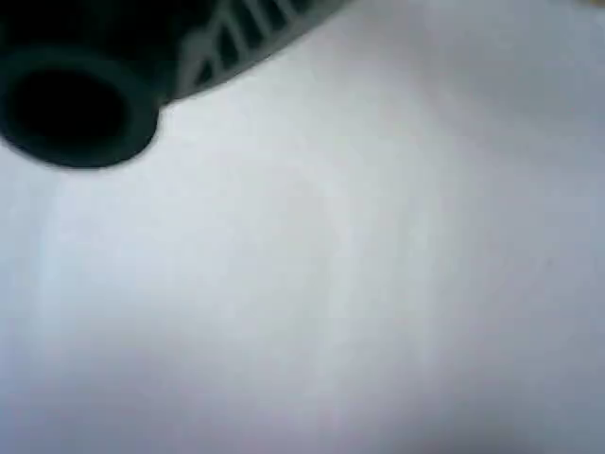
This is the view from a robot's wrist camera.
the surface at <470, 55> depth	16.3 centimeters
closer: the surface at <484, 25> or the surface at <468, 200>	The surface at <484, 25>
farther from viewpoint the surface at <488, 213> vs the surface at <530, 31>	The surface at <488, 213>
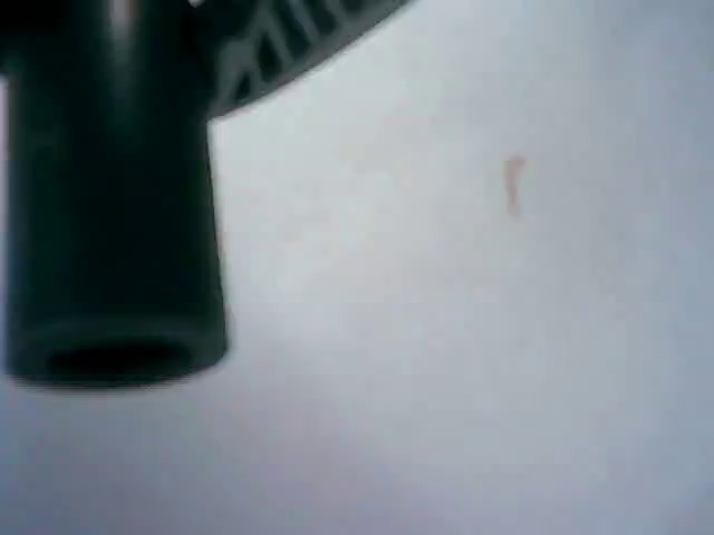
the surface at <708, 188> depth	14.8 centimeters
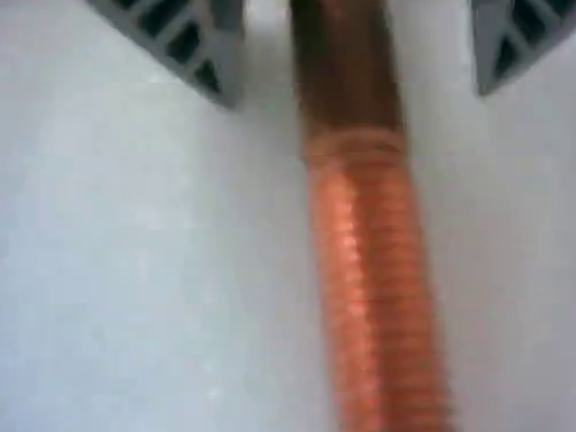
the surface at <96, 110> depth	10.3 centimeters
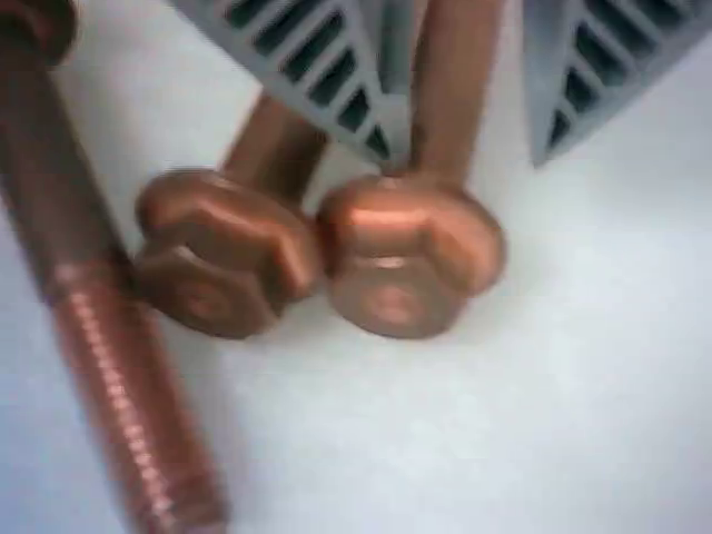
the surface at <704, 201> depth	13.3 centimeters
